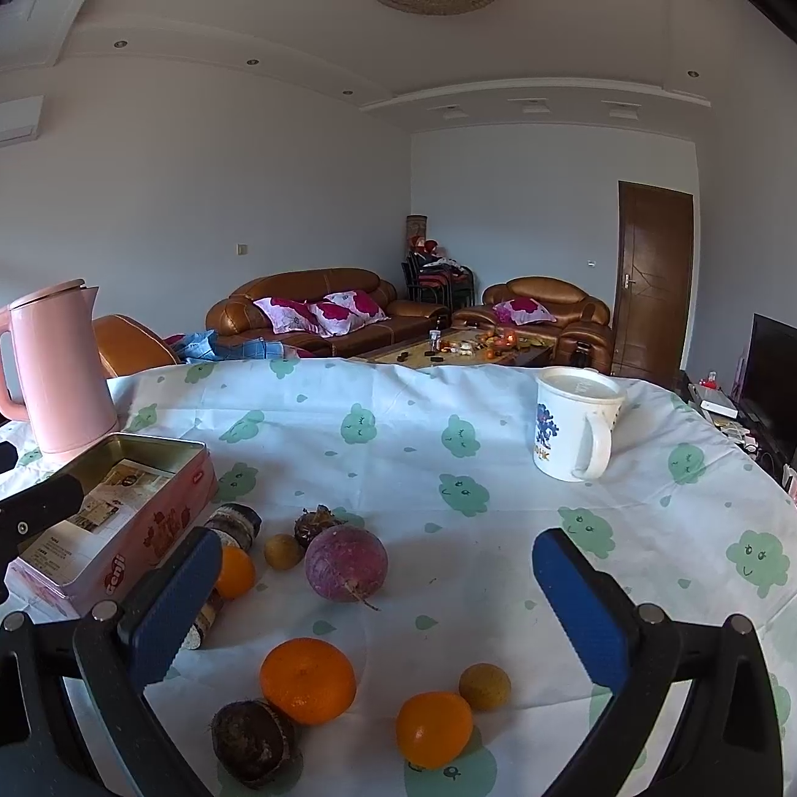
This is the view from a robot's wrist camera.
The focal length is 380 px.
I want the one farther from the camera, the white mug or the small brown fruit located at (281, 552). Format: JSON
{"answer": "white mug"}
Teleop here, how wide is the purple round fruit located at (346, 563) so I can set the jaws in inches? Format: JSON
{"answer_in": 2.0}
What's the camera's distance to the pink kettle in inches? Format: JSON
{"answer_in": 14.7}
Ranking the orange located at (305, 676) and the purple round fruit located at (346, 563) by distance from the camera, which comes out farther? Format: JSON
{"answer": "purple round fruit"}
